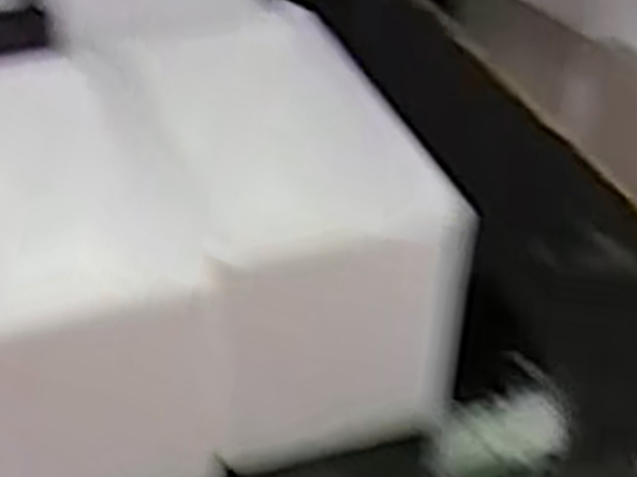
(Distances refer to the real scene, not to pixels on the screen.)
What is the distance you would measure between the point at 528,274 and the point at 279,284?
220mm

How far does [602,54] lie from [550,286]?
0.769 metres

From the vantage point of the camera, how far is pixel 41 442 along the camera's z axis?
1.893ft

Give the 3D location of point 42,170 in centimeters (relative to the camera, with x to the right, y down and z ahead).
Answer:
(-14.1, -3.5, 65.8)

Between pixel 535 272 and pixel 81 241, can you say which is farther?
pixel 535 272

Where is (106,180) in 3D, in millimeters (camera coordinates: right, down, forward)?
(-104, -29, 635)

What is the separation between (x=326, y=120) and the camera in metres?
0.690

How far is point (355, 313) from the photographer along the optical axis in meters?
0.607

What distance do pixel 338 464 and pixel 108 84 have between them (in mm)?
234

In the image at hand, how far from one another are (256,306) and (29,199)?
13.5 centimetres

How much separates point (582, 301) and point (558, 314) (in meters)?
0.016

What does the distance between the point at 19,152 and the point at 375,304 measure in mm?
211

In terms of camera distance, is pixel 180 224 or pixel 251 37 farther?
pixel 251 37

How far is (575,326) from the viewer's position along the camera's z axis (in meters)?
0.785

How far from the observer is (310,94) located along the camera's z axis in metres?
0.714

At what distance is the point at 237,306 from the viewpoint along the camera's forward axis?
59.8 cm

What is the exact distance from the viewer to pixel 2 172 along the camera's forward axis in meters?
0.664

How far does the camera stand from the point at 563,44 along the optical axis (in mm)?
1512

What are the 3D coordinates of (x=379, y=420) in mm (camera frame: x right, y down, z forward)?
(31, 94, 676)

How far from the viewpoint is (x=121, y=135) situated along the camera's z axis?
0.659m
